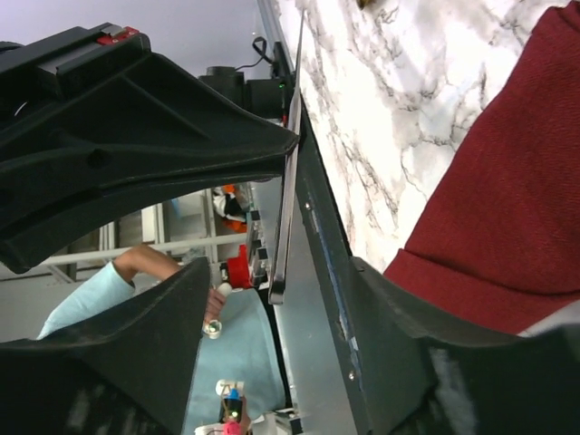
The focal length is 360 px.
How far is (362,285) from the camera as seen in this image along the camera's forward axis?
0.116 meters

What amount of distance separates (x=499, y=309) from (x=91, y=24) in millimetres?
821

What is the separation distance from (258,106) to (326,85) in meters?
0.163

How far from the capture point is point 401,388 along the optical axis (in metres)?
0.075

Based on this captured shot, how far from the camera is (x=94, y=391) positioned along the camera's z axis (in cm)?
6.1

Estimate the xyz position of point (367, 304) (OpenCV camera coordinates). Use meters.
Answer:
(0.022, 0.025, 0.107)

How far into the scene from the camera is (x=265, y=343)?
1.030m

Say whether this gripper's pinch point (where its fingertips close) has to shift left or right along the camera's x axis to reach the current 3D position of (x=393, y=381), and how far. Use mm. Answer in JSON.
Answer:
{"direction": "right", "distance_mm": 29}

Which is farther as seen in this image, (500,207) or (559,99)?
(500,207)

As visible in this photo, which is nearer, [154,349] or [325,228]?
[154,349]

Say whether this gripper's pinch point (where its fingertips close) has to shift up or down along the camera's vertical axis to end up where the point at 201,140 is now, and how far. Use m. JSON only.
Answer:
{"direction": "up", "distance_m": 0.054}

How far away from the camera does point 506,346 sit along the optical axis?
42 mm

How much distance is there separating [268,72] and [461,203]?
605 millimetres

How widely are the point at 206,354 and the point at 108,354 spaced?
1.040 metres

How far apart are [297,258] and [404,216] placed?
14.76 inches

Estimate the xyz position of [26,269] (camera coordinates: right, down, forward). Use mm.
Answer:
(-106, 20, 140)

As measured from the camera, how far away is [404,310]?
0.089 meters

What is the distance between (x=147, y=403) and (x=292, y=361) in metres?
0.776

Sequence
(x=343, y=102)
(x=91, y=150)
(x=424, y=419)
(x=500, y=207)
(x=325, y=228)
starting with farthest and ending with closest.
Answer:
1. (x=325, y=228)
2. (x=343, y=102)
3. (x=500, y=207)
4. (x=91, y=150)
5. (x=424, y=419)

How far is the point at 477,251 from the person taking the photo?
0.607 ft

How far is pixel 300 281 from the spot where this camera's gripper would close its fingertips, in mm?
504

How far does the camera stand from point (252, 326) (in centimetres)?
104.3

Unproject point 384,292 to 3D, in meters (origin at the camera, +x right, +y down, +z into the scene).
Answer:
(0.027, 0.021, 0.102)

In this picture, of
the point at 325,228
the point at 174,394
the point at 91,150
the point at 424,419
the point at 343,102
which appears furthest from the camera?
the point at 325,228

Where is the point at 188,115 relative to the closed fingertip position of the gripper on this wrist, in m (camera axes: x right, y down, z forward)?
(-0.042, -0.068, 0.016)

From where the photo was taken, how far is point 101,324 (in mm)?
81

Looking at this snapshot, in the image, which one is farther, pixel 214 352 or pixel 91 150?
pixel 214 352
